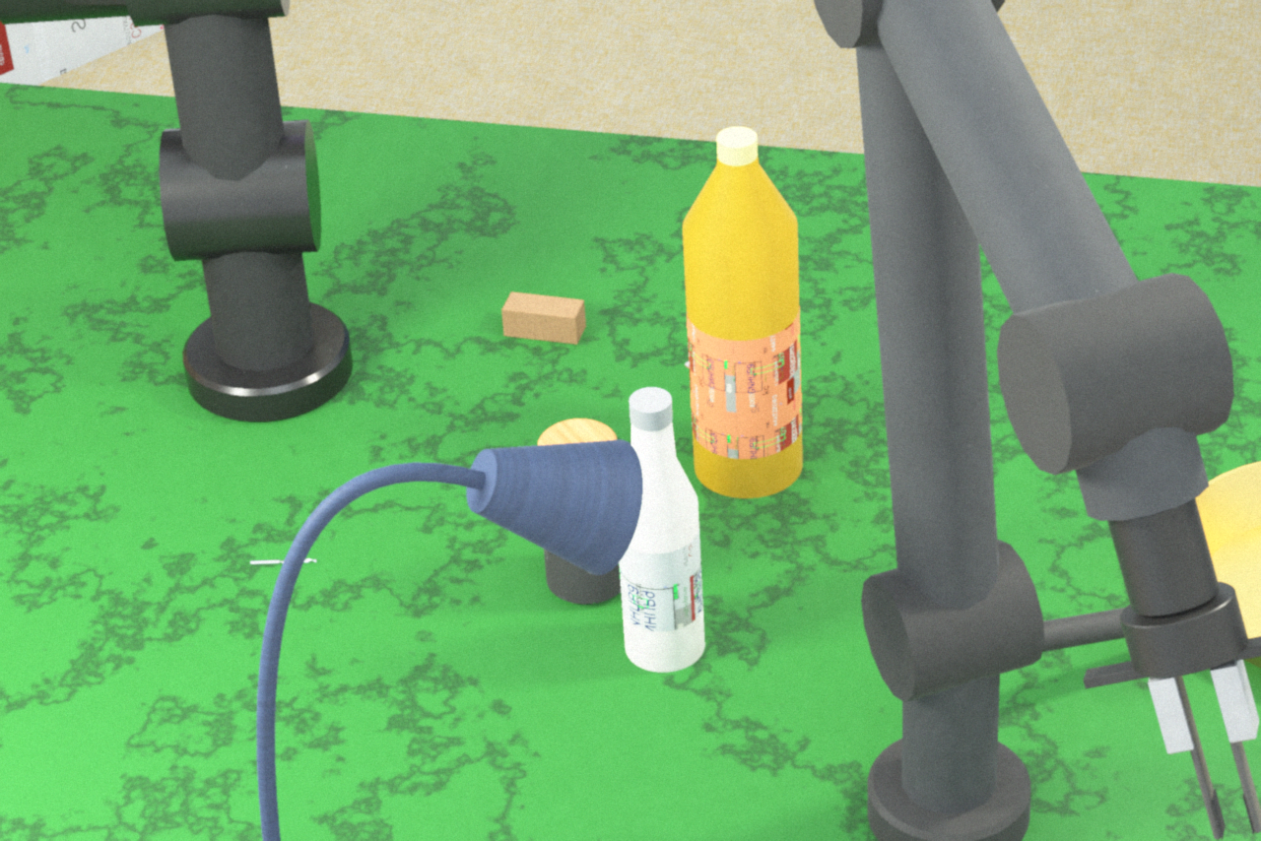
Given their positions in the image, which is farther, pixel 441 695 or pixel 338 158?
pixel 338 158

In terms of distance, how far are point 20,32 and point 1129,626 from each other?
10.697 feet

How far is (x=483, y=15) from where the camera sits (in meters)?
4.67

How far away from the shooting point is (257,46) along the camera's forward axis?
2302mm

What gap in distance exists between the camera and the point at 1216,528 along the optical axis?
226.2cm

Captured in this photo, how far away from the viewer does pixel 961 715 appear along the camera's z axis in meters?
1.95

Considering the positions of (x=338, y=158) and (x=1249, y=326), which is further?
(x=338, y=158)

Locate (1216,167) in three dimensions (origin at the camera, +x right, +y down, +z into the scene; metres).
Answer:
(0.838, -0.362, 4.194)

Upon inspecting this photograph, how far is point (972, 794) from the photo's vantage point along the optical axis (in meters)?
2.00

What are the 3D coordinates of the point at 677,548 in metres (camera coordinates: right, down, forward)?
(0.034, 0.092, 2.120)

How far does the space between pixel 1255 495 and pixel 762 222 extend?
1.460 feet

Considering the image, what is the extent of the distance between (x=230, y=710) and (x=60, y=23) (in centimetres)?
257.3

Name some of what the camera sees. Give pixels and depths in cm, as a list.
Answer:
- bottle (743, 327): 224.8 cm

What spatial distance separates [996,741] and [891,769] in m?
0.09

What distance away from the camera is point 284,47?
4616 mm

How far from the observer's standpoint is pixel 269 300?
2.43 metres

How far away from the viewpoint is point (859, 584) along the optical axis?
2257 millimetres

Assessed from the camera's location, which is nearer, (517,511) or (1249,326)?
(517,511)
